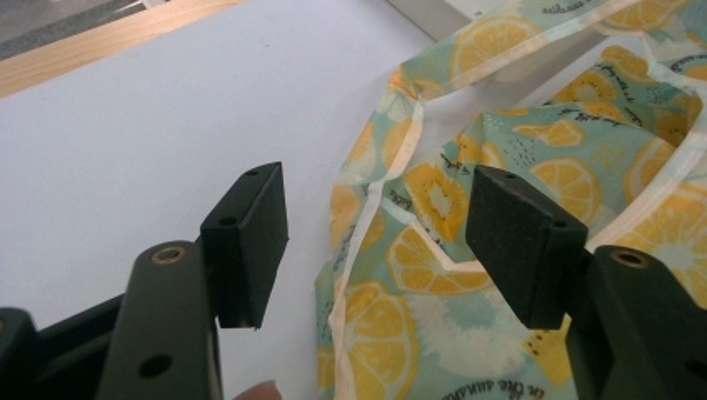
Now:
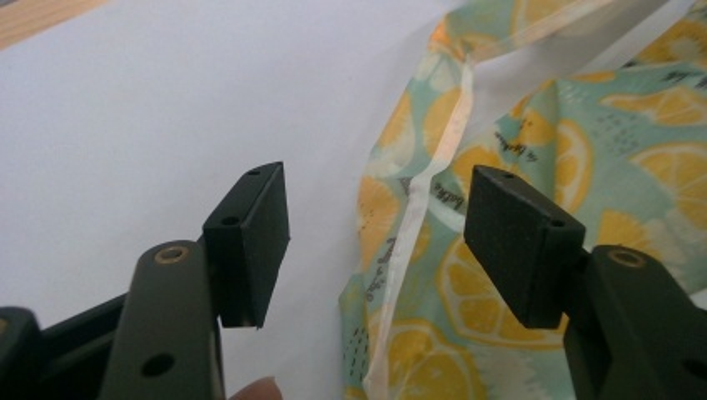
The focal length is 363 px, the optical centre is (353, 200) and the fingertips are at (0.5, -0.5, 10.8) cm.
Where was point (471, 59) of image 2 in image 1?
[422, 97]
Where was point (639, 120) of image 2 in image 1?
[537, 142]
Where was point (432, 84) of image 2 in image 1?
[390, 115]
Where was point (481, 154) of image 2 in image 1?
[428, 169]
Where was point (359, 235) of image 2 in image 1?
[331, 228]
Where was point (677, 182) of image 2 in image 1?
[559, 185]
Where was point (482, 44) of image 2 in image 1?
[430, 86]
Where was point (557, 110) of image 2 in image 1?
[482, 136]
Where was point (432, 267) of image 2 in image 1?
[384, 247]
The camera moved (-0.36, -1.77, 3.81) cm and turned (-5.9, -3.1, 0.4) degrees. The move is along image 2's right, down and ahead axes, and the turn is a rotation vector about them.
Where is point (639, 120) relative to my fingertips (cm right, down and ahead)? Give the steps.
Same point in image 1: (537, 142)
Lens distortion: small
Corrected for the turn = (537, 142) rotated by (5.9, 3.1, -0.4) degrees = (566, 99)
Parallax in x = 566 - 639 = -73 px
Pixels from centre = 566 - 353 = 213 px
Depth = (focal length * move right - pixels from centre * move ahead) / parallax = (363 * (-0.36) - 213 * 3.81) / (-73) = (-130.68 - 811.53) / (-73) = -942.21 / (-73) = 12.9 cm
Right of the camera = (x - centre x) * depth / focal length = (639 - 353) * 12.9 / 363 = 10.2 cm
Down from the camera = (y - centre y) * depth / focal length = (120 - 200) * 12.9 / 363 = -2.8 cm
From the fingertips = (right, down, depth) - fingertips = (10.2, -2.8, 12.9) - (0.5, -0.5, 10.8) = (9.7, -2.3, 2.1) cm
Between the fingers? no
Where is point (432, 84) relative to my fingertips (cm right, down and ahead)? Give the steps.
Same point in image 1: (390, 115)
Lens distortion: small
Corrected for the turn = (390, 115) rotated by (5.9, 3.1, -0.4) degrees = (411, 73)
Parallax in x = 411 - 432 = -21 px
Pixels from centre = 411 - 353 = 58 px
Depth = (focal length * move right - pixels from centre * move ahead) / parallax = (363 * (-0.36) - 58 * 3.81) / (-21) = (-130.68 - 220.98) / (-21) = -351.66 / (-21) = 16.7 cm
Right of the camera = (x - centre x) * depth / focal length = (432 - 353) * 16.7 / 363 = 3.6 cm
Down from the camera = (y - centre y) * depth / focal length = (84 - 200) * 16.7 / 363 = -5.3 cm
From the fingertips = (right, down, depth) - fingertips = (3.6, -5.3, 16.7) - (0.5, -0.5, 10.8) = (3.1, -4.8, 5.9) cm
Between the fingers? no
